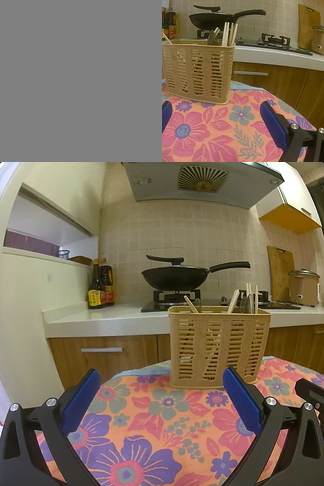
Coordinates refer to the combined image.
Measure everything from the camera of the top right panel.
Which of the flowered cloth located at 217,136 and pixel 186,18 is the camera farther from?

pixel 186,18

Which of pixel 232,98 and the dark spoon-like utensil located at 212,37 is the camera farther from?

pixel 232,98

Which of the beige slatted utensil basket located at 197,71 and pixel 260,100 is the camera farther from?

pixel 260,100

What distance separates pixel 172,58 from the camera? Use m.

approximately 0.218 metres

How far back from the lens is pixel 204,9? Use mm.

approximately 796 millimetres

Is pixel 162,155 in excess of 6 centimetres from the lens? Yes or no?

yes

